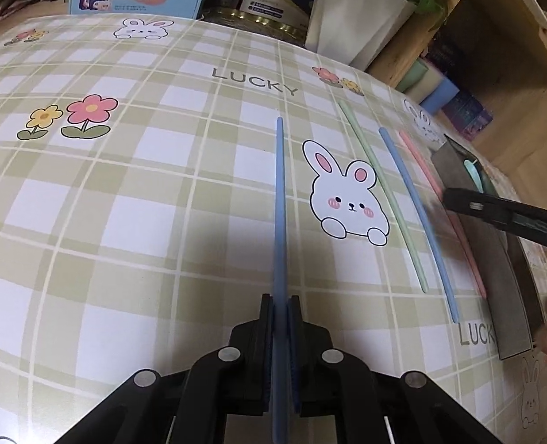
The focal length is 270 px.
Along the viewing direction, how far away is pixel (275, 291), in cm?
13.4 cm
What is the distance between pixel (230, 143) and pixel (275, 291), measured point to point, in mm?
107 mm
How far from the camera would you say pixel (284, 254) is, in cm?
15.0 cm
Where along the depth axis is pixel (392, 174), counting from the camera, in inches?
9.7 in
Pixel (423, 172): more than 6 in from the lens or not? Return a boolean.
true
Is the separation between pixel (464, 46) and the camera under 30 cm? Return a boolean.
false
